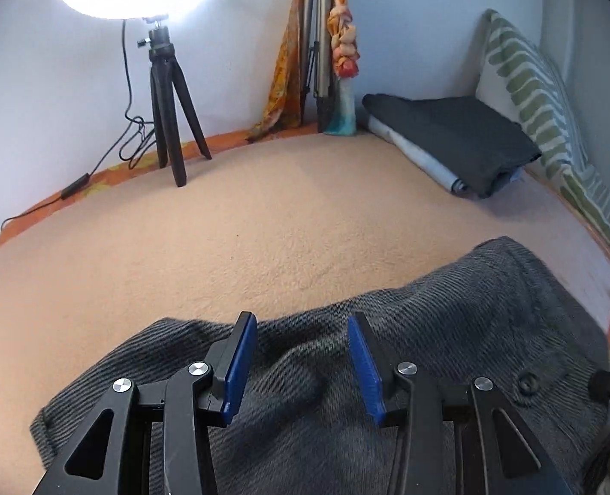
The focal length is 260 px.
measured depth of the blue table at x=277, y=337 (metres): No blue table in this image
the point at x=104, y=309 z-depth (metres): 0.18
